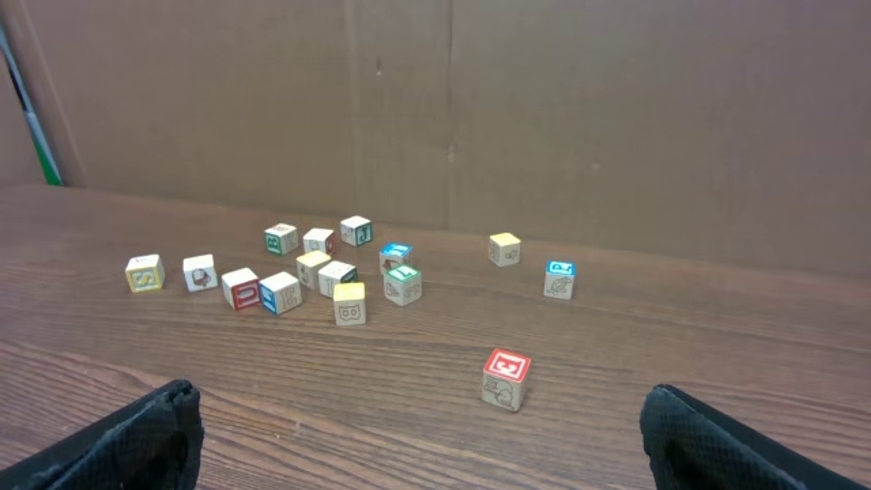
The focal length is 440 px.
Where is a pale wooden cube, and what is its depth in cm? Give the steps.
Location: (506, 368)
Opposite edges: (498, 406), (510, 351)
Size in the image = sqrt((510 - 498)**2 + (406 - 351)**2) = 56 px
Physical size ~ 4.2 cm
Distance = focal length * physical size / size in the image = 440 * 4.2 / 56 = 33.0 cm
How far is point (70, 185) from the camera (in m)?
0.943
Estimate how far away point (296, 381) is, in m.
0.364
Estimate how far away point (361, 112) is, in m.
0.627
